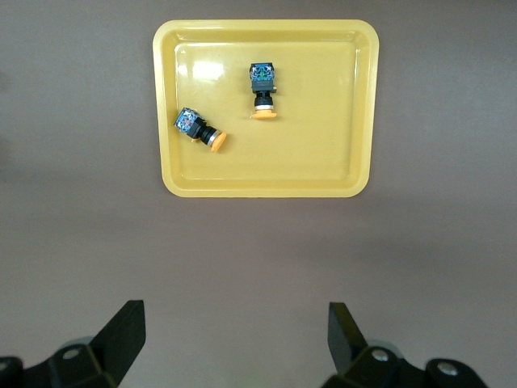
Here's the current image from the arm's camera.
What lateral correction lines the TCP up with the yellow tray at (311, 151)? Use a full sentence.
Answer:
I need to move sideways to line up with the yellow tray, and the move is 0.10 m to the right.
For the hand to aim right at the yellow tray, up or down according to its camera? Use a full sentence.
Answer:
Pointing the TCP at the yellow tray means moving it in the image up.
